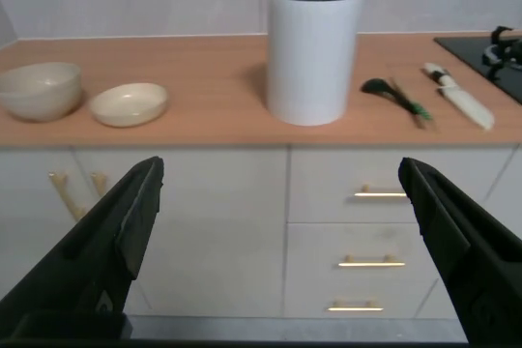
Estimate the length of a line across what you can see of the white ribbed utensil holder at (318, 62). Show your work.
Actual size ≈ 13.0 cm
Endpoints: (268, 61), (352, 63)
Apparent size = √((352 − 268)² + (63 − 61)²) = 84 px
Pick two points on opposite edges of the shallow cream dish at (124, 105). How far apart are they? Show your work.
Actual size ≈ 13.2 cm
Endpoints: (91, 112), (167, 97)
Apparent size = √((167 − 91)² + (112 − 97)²) = 77 px
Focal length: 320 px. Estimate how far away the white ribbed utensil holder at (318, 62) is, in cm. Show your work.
Depth = focal length × actual size / apparent size = 320 × 13.0 / 84 = 49.5 cm
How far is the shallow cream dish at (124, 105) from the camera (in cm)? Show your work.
Depth = focal length × actual size / apparent size = 320 × 13.2 / 77 = 54.9 cm
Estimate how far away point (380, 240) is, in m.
0.709
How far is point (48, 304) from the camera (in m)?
0.066
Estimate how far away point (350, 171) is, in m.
0.573
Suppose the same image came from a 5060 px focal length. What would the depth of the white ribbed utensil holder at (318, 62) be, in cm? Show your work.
Depth = focal length × actual size / apparent size = 5060 × 13.0 / 84 = 783.1 cm
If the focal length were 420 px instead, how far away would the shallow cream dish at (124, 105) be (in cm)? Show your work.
Depth = focal length × actual size / apparent size = 420 × 13.2 / 77 = 72.0 cm
